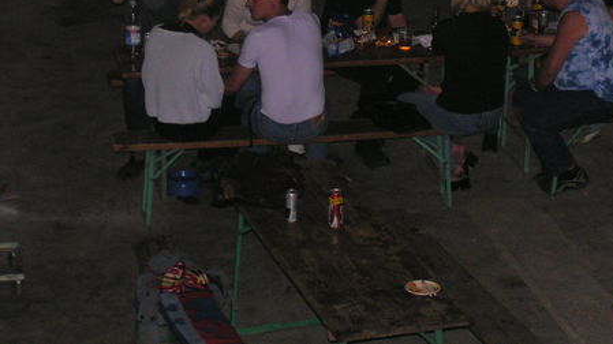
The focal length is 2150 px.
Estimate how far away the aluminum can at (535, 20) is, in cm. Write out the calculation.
Opposite edges: (535, 4), (537, 33)
Actual span ≈ 18.1 cm
Span in pixels = √((537 - 535)² + (33 - 4)²) = 29 px
Distance = focal length · actual span / span in pixels = 2150 · 18.1 / 29 = 1341.9 cm
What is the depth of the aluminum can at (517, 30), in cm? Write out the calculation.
Opposite edges: (517, 15), (516, 46)
Actual span ≈ 18.9 cm
Span in pixels = √((517 - 516)² + (46 - 15)²) = 31 px
Distance = focal length · actual span / span in pixels = 2150 · 18.9 / 31 = 1310.8 cm
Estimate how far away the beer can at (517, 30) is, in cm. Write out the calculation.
Opposite edges: (517, 14), (516, 46)
Actual span ≈ 19.4 cm
Span in pixels = √((517 - 516)² + (46 - 14)²) = 32 px
Distance = focal length · actual span / span in pixels = 2150 · 19.4 / 32 = 1303.4 cm
